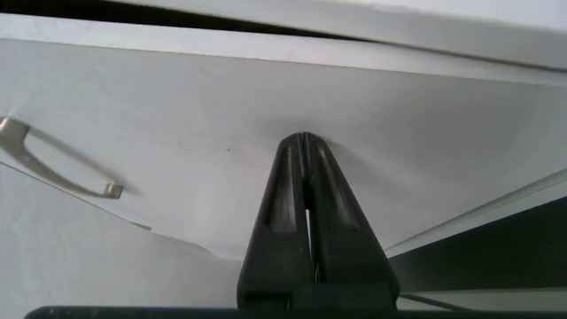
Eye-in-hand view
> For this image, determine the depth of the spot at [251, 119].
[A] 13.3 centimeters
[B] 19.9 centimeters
[A] 13.3 centimeters
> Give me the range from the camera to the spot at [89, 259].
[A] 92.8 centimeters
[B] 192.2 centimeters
[A] 92.8 centimeters
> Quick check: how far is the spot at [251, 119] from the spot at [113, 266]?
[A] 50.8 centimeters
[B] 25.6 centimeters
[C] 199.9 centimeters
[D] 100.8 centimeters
[D] 100.8 centimeters
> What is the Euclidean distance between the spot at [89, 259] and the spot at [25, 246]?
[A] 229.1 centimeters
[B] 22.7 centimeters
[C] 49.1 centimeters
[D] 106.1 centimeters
[B] 22.7 centimeters
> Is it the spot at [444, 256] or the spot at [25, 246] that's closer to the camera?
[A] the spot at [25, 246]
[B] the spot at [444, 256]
[B] the spot at [444, 256]
